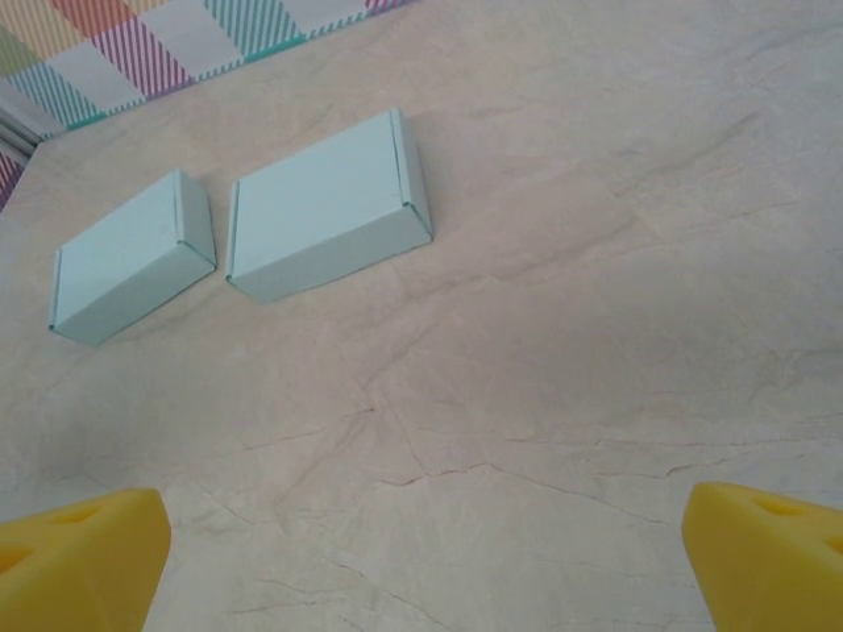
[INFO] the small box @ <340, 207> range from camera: 36.3 cm.
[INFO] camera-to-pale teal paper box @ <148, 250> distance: 43.8 cm.
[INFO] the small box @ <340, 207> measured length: 15.7 cm.
